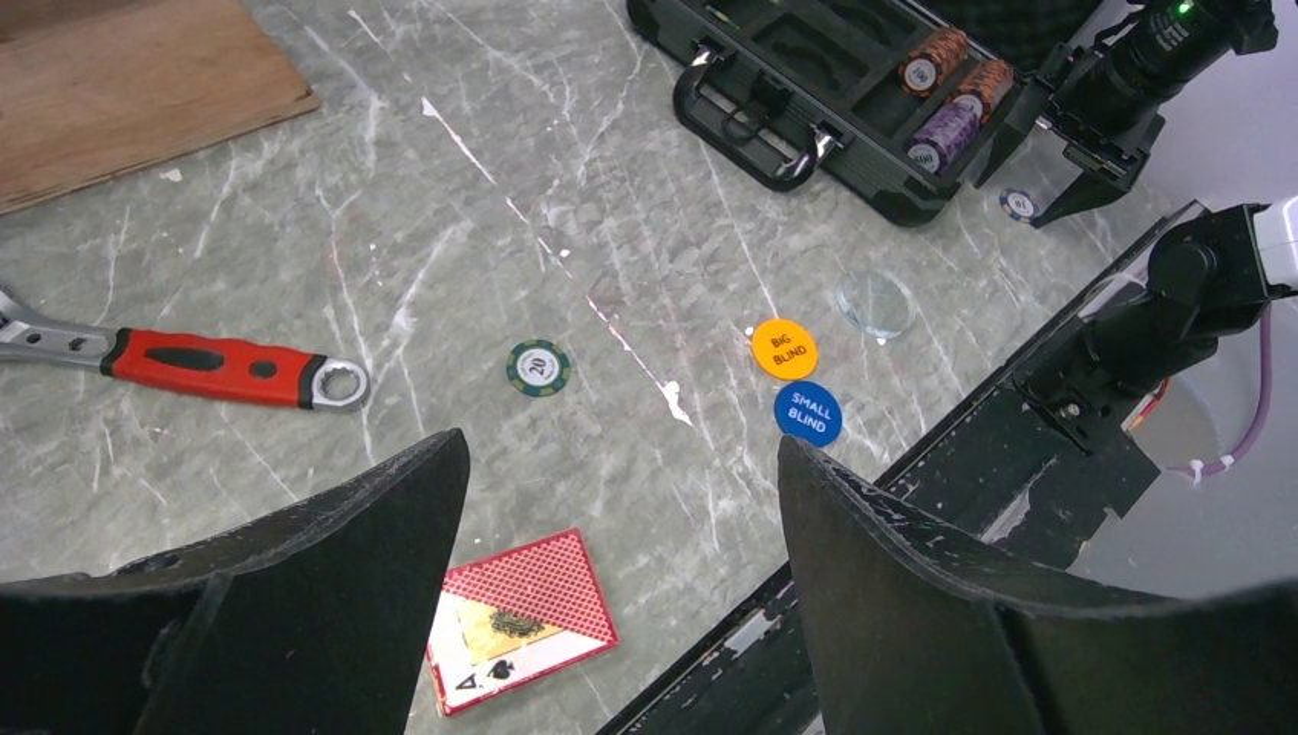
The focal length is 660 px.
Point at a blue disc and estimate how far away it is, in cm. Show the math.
Location: (808, 417)
Edge pixels: (776, 398), (841, 425)
Size in pixels = √((841 - 776)² + (425 - 398)²) = 70 px
Actual size ≈ 4.9 cm
Distance = focal length × actual size / size in pixels = 660 × 4.9 / 70 = 46.2 cm
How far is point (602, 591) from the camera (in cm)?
36.8
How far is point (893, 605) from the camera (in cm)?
7.9
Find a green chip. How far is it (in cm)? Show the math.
Location: (538, 368)
Edge pixels: (507, 368), (571, 368)
Size in pixels = 571 - 507 = 64 px
Actual size ≈ 4.1 cm
Distance = focal length × actual size / size in pixels = 660 × 4.1 / 64 = 42.3 cm
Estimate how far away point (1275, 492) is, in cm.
51.2
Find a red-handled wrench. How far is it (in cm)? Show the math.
Location: (187, 363)
Edge pixels: (174, 389), (185, 334)
Size in pixels = √((185 - 174)² + (389 - 334)²) = 56 px
Actual size ≈ 3.2 cm
Distance = focal length × actual size / size in pixels = 660 × 3.2 / 56 = 37.7 cm
